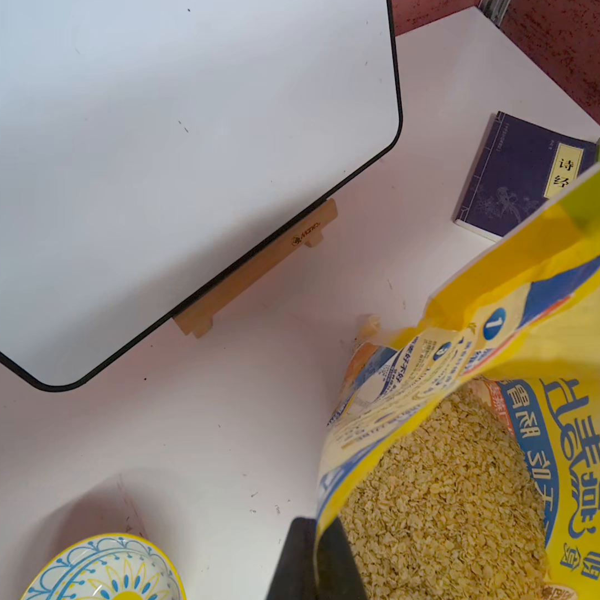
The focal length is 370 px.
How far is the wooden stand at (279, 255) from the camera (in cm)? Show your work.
True span ≈ 18.7 cm
Endpoints: (181, 331), (337, 212)
Span in the image = sqrt((337 - 181)^2 + (331 - 212)^2) = 196 px
Depth = focal length * true span / span in the image = 370 * 18.7 / 196 = 35.3 cm
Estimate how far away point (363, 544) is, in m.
0.23
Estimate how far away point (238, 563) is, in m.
0.32
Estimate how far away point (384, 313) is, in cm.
40.4
